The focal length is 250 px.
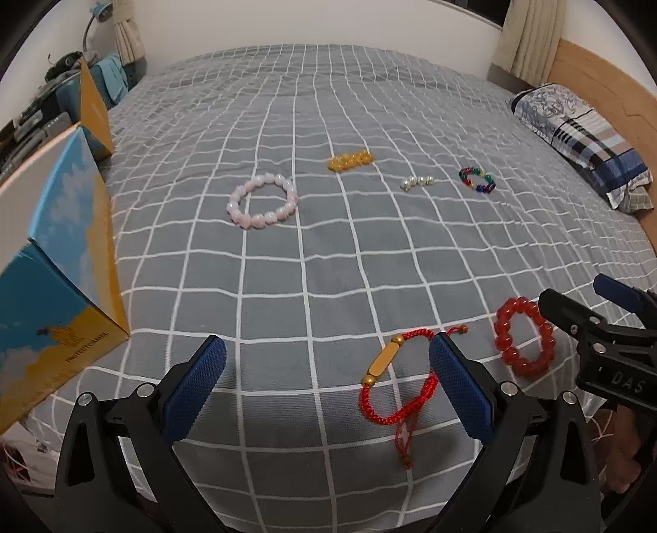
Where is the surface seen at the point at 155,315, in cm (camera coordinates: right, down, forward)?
(-12.9, 3.4, 15.7)

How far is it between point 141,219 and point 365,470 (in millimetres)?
298

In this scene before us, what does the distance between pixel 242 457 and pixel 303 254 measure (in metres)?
0.161

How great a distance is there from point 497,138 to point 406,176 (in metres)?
0.429

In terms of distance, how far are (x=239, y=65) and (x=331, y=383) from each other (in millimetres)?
1014

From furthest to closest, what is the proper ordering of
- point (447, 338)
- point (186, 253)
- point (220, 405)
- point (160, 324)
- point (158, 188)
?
1. point (158, 188)
2. point (186, 253)
3. point (160, 324)
4. point (220, 405)
5. point (447, 338)

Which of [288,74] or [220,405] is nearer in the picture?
[220,405]

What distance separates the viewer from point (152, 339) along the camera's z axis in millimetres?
146

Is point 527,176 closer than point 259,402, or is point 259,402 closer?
point 259,402

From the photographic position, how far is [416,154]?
1.061ft

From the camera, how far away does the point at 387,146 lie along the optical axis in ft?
1.067

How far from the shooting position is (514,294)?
0.193 m

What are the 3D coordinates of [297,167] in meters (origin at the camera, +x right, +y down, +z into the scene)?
(-0.034, -0.119, 0.277)

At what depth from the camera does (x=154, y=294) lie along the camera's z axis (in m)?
0.166

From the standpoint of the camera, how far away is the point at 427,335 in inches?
6.64

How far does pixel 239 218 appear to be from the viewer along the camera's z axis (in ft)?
0.712

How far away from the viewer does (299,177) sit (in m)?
0.266

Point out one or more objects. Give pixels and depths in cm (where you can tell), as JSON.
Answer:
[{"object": "orange bead strand", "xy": [349, 160]}, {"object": "pink bead bracelet", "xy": [263, 201]}, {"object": "gold tube", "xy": [383, 360], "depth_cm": 15.3}, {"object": "multicoloured bracelet", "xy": [477, 179]}]
